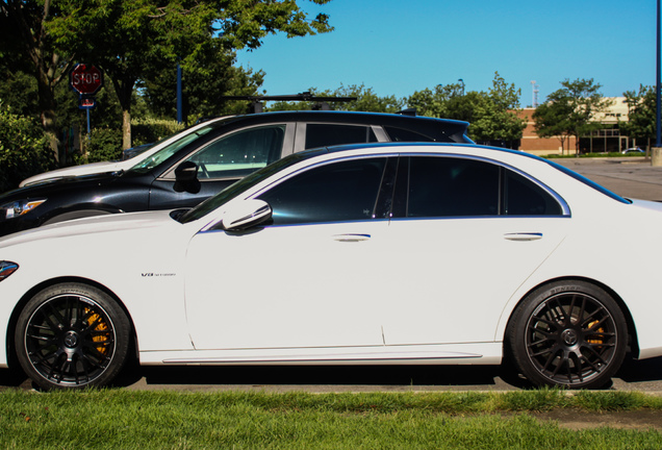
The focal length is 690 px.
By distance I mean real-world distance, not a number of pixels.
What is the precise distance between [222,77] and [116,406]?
42.1m

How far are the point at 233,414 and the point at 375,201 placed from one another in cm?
163

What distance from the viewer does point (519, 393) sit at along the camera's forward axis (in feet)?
14.1

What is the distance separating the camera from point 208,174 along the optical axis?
7.19 metres

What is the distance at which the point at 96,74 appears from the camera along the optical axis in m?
17.2

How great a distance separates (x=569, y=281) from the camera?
4449 mm

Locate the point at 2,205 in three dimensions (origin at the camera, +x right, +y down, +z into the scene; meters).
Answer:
(-3.07, -0.18, 6.50)

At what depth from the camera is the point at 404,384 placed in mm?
4801

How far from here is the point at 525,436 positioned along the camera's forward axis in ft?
11.9

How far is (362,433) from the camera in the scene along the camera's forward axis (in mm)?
3646

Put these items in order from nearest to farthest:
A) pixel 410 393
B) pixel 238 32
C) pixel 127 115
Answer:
pixel 410 393 < pixel 238 32 < pixel 127 115

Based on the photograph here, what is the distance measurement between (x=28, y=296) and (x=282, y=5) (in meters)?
16.2

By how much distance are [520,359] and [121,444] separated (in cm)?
247

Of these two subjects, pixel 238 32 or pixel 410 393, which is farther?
pixel 238 32

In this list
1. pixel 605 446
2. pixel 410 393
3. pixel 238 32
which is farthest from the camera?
pixel 238 32

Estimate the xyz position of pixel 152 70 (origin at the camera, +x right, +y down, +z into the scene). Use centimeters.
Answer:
(-700, -606, 2723)

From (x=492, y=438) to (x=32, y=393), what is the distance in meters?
2.84

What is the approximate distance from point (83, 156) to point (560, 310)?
65.5ft

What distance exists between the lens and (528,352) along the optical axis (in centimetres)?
444

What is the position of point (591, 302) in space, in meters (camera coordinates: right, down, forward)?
(1.67, 0.50, 4.45)

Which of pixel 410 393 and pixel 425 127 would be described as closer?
pixel 410 393

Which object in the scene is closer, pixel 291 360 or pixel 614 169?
pixel 291 360

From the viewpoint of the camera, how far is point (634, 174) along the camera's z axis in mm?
26047
